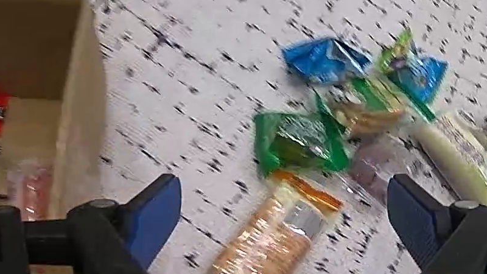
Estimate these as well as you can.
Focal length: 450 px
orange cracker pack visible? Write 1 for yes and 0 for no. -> 1
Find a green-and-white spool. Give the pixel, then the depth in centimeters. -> I can't spot any green-and-white spool.
